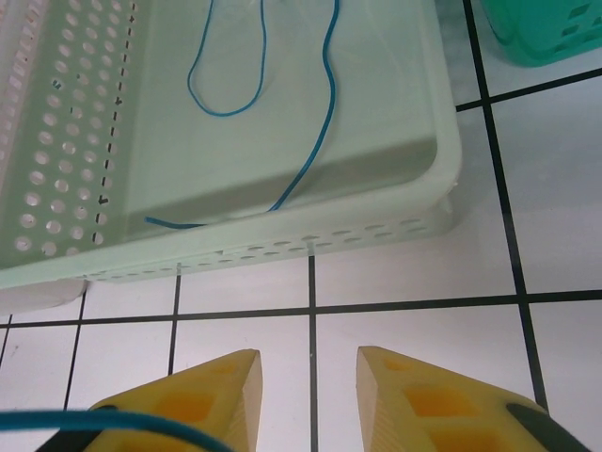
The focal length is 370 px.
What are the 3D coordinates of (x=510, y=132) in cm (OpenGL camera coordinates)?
(10.2, 4.8, -18.0)

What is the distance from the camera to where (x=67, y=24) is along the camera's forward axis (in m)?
0.278

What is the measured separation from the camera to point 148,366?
243 mm

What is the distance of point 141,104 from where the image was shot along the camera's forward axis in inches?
12.70

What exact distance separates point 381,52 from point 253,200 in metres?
0.119

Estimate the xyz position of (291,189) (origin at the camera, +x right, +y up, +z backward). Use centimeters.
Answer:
(-0.6, 2.4, -22.6)

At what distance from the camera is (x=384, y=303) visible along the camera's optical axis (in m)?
0.185

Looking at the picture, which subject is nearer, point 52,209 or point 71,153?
point 52,209

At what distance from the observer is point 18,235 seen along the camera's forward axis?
0.226 meters

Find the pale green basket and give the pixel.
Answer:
(414, 221)

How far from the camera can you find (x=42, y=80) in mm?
256

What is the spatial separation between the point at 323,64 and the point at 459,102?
0.093 metres

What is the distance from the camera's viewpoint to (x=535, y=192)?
0.168m

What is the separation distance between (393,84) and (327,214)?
13.0 cm

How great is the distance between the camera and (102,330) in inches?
10.70

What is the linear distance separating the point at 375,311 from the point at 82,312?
0.233 metres

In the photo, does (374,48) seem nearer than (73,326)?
Yes

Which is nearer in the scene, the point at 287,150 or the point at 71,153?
the point at 287,150
